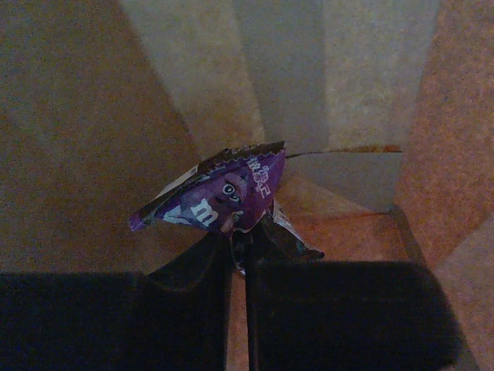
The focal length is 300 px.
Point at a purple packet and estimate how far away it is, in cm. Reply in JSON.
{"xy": [221, 197], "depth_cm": 11.5}
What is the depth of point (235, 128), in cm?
17.8
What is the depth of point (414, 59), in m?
0.146
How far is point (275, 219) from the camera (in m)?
0.135
